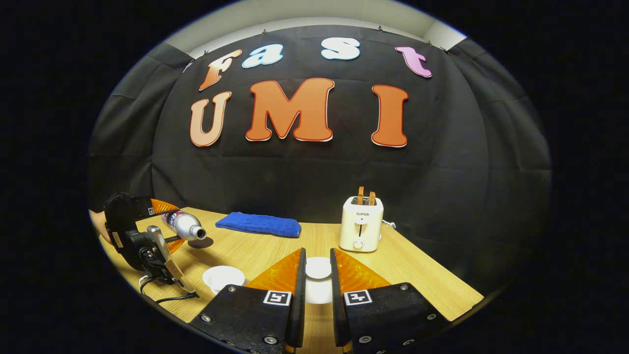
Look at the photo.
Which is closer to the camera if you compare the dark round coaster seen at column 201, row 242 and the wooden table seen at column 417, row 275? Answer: The wooden table is closest.
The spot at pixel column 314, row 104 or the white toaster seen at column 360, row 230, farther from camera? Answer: The spot at pixel column 314, row 104 is further.
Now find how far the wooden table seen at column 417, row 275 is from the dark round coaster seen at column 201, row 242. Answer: Best guess: 684 millimeters.
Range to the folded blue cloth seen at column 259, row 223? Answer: Roughly 612 millimeters from the viewpoint.
